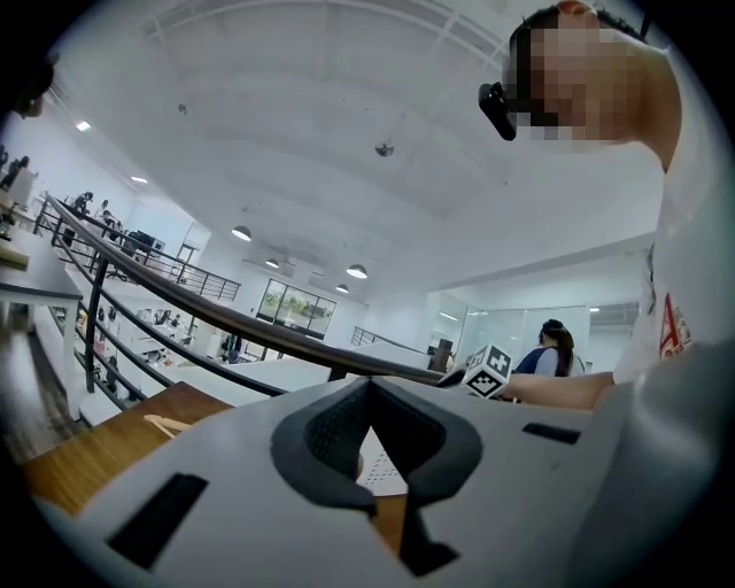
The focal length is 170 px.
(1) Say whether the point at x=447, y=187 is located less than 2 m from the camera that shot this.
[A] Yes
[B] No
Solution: [B] No
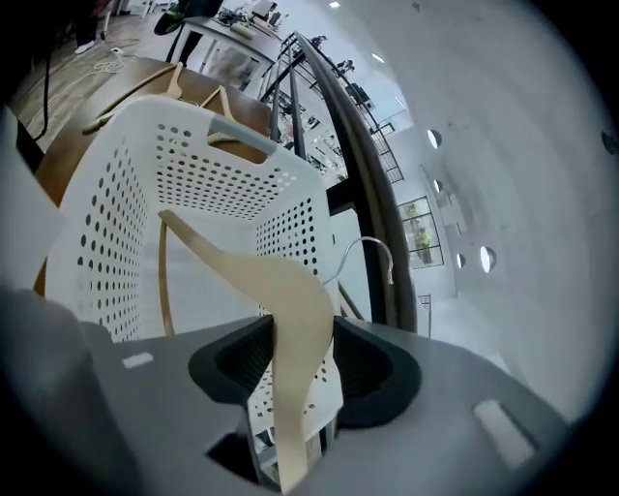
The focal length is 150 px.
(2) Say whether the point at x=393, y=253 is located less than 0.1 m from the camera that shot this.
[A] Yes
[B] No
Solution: [B] No
